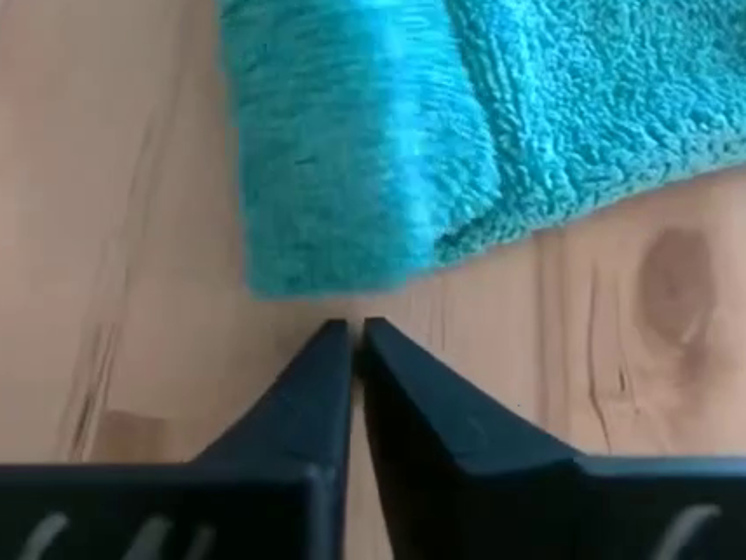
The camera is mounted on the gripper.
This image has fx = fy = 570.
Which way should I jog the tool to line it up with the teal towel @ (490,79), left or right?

right

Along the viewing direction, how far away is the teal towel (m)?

0.112 metres

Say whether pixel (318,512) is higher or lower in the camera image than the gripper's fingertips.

lower

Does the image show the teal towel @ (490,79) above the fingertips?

yes

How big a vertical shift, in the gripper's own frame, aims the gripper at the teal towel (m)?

0.048 metres up

